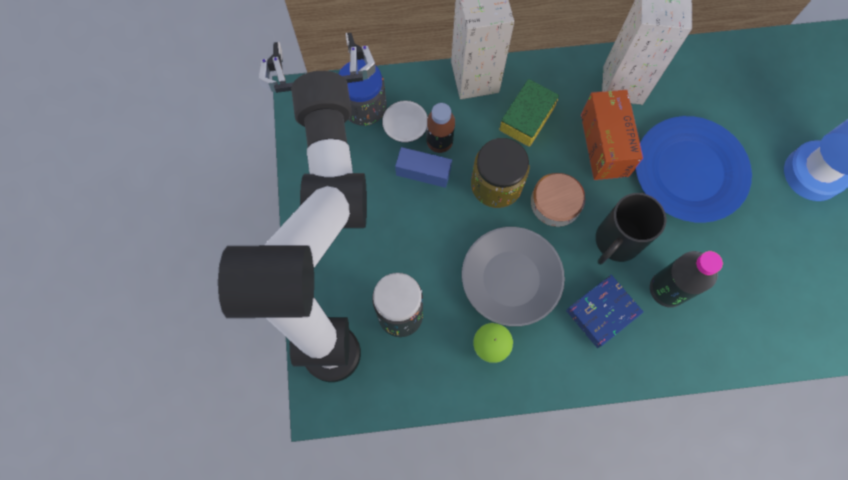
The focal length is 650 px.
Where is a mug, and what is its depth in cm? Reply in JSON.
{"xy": [635, 223], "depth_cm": 107.5}
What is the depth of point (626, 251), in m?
1.011
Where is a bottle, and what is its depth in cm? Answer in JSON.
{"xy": [440, 128], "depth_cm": 104.6}
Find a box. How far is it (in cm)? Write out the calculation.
Position in the image: (646, 46)
Opposite edges: (619, 33), (671, 58)
Apparent size = √((671 - 619)² + (58 - 33)²) = 58 px
Real size ≈ 9.3 cm
Depth = focal length · real size / apparent size = 650 · 9.3 / 58 = 104.2 cm
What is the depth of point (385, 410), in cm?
99.5
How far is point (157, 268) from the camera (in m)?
1.923
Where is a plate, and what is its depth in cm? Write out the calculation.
Position in the image: (694, 169)
Opposite edges: (652, 128), (736, 208)
Apparent size = √((736 - 652)² + (208 - 128)²) = 116 px
Real size ≈ 19.2 cm
Depth = focal length · real size / apparent size = 650 · 19.2 / 116 = 107.6 cm
